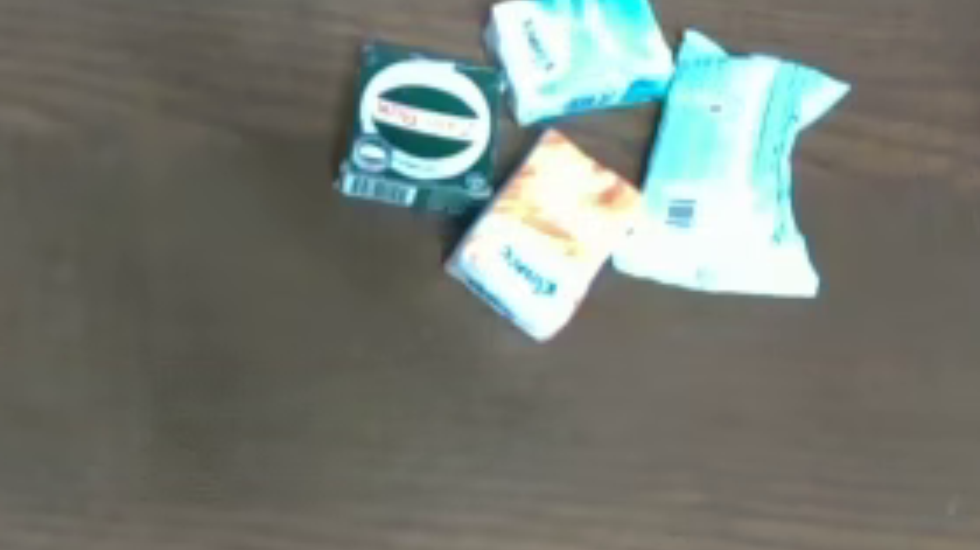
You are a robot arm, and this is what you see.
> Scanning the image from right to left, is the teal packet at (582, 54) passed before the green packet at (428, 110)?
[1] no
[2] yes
[2]
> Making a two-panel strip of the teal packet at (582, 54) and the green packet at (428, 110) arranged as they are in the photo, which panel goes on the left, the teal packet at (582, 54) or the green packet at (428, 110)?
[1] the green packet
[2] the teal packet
[1]
